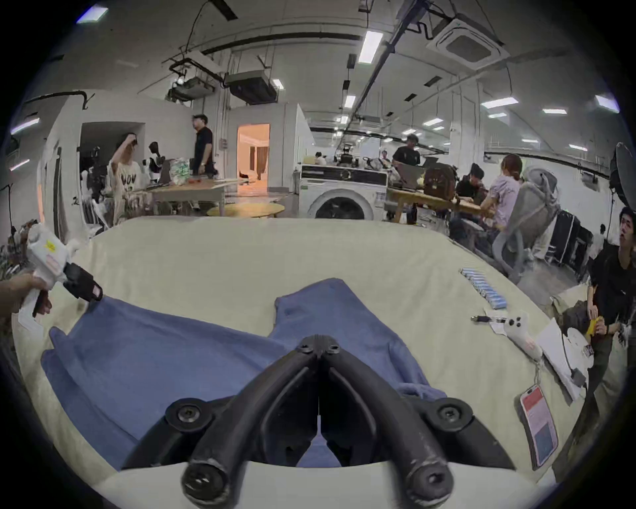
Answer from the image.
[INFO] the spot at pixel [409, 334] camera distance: 0.28 metres
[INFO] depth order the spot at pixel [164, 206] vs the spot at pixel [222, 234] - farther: the spot at pixel [164, 206]
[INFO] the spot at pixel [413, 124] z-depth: 6.06 metres
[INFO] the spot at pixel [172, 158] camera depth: 3.70 metres
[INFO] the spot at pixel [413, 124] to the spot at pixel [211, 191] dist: 8.59 metres
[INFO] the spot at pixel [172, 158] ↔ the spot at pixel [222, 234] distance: 5.37 metres
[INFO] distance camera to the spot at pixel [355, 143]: 6.70 metres
